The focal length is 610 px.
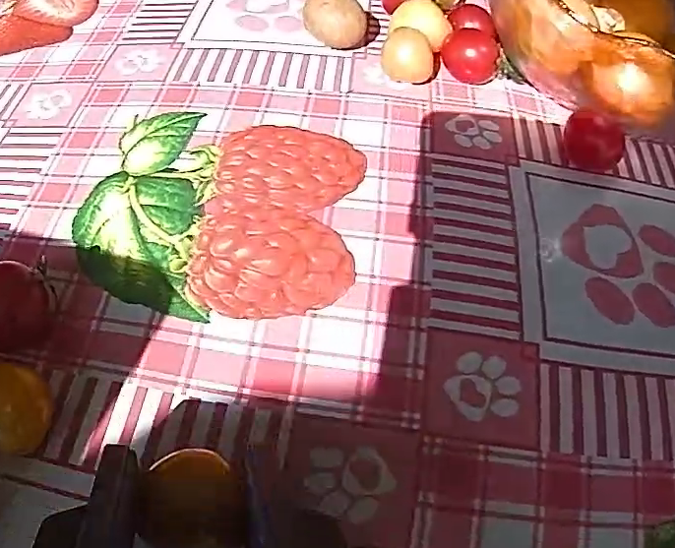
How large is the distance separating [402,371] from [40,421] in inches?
3.29

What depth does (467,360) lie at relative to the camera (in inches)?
5.69

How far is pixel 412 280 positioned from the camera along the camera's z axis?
15.8cm

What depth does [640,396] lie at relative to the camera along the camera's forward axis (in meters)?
0.140

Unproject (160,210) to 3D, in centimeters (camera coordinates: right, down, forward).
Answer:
(-5.1, -1.9, 17.0)

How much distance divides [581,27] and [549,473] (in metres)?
0.125

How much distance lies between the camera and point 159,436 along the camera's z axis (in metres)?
0.129

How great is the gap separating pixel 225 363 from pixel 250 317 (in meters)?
0.014

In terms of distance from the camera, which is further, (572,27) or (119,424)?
(572,27)

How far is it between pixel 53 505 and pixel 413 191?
129 mm

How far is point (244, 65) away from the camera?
0.708ft

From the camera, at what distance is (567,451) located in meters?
0.132

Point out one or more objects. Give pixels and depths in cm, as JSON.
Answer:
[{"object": "red tomato", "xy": [6, 305], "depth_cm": 12.8}, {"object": "yellow-orange tomato", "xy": [193, 502], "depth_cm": 10.7}]

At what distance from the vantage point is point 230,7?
0.245 m

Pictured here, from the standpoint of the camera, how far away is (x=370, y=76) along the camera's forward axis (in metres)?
0.213

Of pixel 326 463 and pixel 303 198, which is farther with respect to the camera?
pixel 303 198

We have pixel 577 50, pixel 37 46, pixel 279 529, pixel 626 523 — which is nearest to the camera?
pixel 279 529

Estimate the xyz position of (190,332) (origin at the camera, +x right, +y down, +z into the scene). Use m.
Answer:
(-0.036, 0.014, 0.146)
